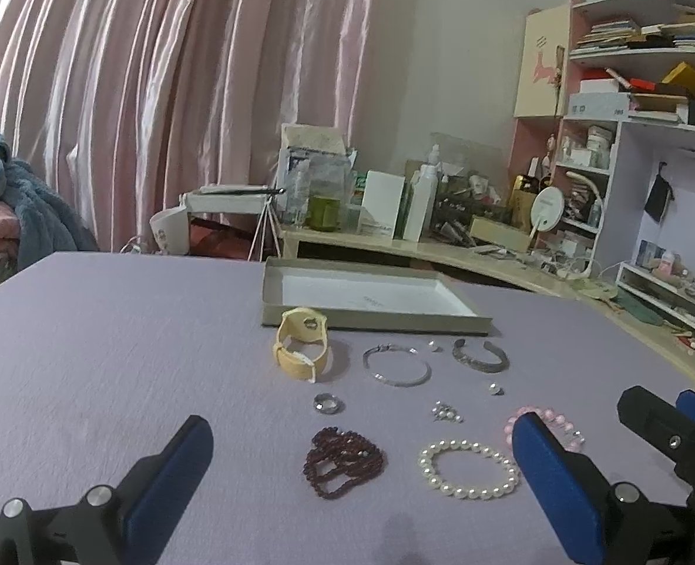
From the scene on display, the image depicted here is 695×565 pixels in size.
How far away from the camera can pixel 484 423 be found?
0.923 feet

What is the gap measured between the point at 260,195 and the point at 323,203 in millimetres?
171

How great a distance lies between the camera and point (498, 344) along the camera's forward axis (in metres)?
0.44

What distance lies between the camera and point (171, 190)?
1.11 m

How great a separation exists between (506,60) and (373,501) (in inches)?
65.87

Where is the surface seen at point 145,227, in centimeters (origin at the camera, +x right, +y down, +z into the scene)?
(-70.1, -20.6, 110.9)

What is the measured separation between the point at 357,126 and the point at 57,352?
114.2cm

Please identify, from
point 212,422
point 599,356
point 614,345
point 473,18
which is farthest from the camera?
point 473,18

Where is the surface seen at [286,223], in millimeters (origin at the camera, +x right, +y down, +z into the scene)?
(-167, -164, 974)

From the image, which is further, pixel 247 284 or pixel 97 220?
pixel 97 220

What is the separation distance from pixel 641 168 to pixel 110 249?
1.88m

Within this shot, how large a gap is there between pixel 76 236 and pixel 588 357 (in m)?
1.45

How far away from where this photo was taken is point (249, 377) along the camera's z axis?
0.996 ft

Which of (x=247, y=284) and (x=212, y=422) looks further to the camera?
(x=247, y=284)

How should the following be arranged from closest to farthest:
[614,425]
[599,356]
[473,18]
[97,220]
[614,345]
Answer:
[614,425] < [599,356] < [614,345] < [97,220] < [473,18]

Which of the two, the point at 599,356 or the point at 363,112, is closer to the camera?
the point at 599,356

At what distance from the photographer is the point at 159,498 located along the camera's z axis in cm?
6.7

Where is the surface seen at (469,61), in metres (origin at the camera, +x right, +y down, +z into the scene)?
(0.481, -0.926, 1.230)

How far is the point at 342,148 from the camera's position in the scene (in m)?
1.08

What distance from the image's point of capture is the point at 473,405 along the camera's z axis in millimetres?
305

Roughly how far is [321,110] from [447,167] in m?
0.50

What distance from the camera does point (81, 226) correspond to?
103.8cm

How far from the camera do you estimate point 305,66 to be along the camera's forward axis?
1119 millimetres
